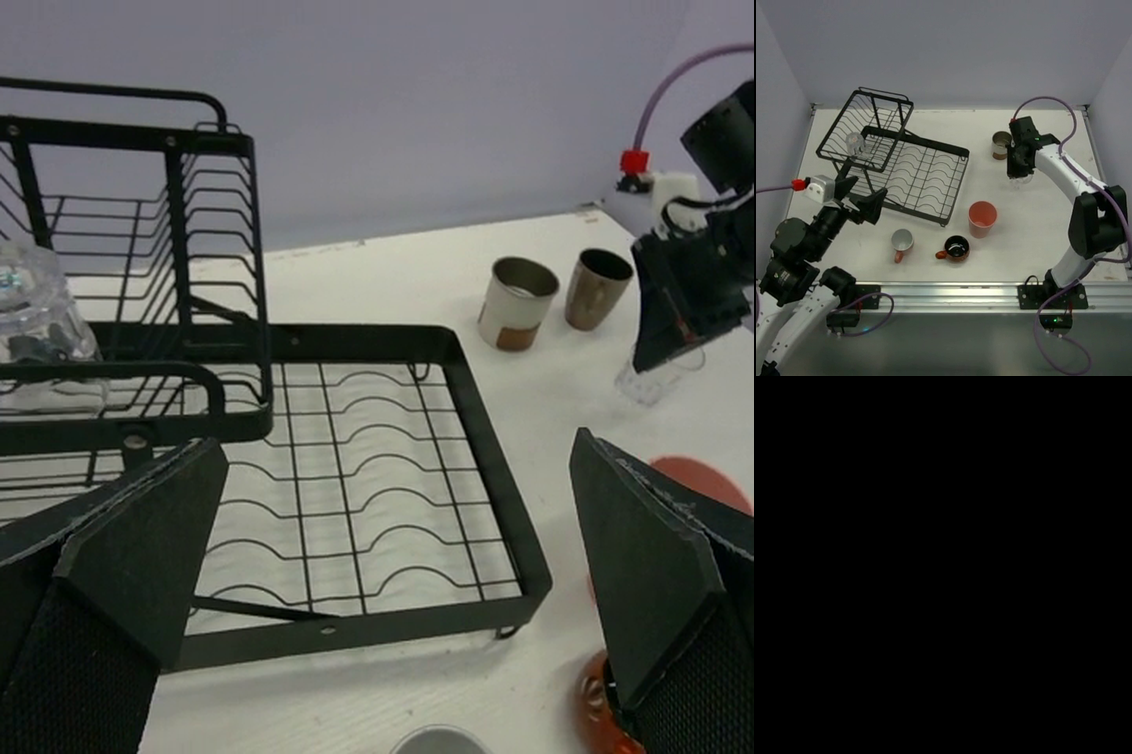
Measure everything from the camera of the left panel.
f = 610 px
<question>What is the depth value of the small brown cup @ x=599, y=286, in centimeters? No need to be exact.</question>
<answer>The small brown cup @ x=599, y=286 sits about 70 centimeters away.</answer>
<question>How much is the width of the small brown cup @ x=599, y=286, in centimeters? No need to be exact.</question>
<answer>Looks like 6 centimeters.</answer>
